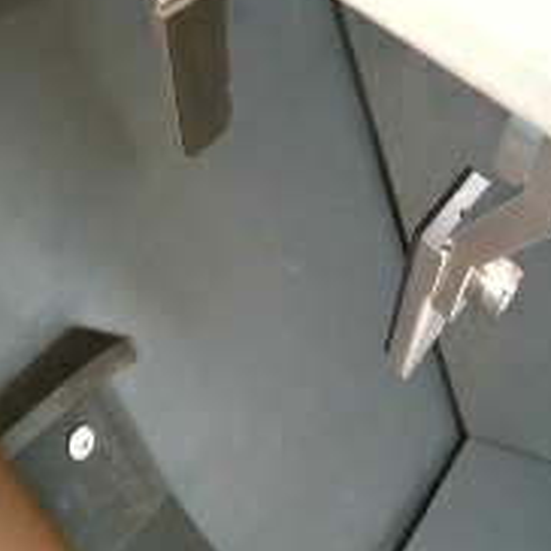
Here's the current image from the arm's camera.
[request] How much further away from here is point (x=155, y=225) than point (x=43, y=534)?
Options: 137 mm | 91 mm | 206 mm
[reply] 91 mm
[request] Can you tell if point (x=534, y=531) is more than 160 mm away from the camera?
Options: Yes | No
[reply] Yes
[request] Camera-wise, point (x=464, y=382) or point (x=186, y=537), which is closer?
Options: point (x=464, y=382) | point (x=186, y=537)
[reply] point (x=186, y=537)
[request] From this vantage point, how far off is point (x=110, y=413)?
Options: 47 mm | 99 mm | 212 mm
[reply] 212 mm
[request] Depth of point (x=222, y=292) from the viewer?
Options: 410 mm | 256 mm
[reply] 256 mm
